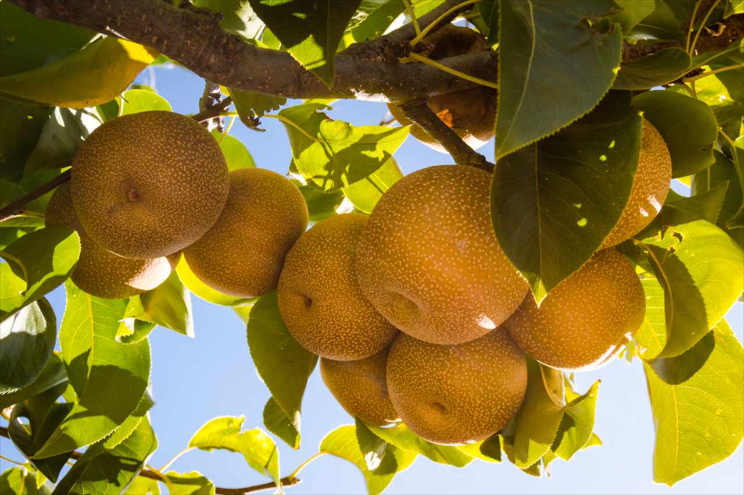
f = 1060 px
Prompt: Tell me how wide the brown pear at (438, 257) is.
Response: Approx. 80 mm

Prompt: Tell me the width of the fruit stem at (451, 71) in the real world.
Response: Approx. 3 mm

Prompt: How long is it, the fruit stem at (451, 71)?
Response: Approx. 45 mm

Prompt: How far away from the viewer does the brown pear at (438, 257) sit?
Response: Approx. 478 mm

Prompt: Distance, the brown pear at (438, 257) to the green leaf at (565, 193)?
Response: Approx. 64 mm

